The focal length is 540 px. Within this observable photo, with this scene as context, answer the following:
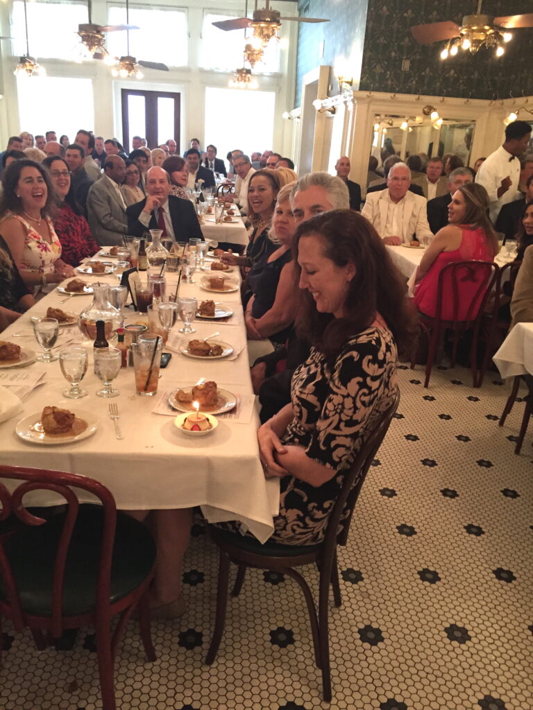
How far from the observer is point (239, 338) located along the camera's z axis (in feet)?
7.63

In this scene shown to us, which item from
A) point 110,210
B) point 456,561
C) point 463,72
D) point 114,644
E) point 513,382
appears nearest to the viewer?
point 114,644

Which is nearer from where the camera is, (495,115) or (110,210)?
(110,210)

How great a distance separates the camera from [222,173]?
499 inches

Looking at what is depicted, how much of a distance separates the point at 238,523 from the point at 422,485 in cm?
149

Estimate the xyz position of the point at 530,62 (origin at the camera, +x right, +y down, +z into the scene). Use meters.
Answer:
(3.67, -4.07, 7.50)

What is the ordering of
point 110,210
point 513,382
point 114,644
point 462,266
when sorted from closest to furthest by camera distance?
point 114,644 → point 513,382 → point 462,266 → point 110,210

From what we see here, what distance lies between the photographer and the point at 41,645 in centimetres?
161

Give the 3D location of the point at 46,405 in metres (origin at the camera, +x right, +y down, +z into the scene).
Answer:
(-0.65, 0.15, 1.60)

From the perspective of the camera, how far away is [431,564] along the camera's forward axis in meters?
2.23

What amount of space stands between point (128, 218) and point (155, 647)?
12.3 ft

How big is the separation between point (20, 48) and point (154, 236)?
42.1ft

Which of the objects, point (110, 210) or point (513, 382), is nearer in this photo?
point (513, 382)

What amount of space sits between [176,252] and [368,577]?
2.61 meters

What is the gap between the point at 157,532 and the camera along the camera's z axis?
5.57 feet

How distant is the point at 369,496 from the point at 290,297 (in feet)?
3.49

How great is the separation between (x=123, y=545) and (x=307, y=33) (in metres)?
13.7

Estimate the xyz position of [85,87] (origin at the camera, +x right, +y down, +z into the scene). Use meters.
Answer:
(-4.61, -6.82, 13.75)

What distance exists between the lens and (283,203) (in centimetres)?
293

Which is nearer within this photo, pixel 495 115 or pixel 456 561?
pixel 456 561

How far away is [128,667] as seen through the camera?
5.52 feet

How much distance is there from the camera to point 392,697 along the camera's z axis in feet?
5.44

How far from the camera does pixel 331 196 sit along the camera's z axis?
2.59m
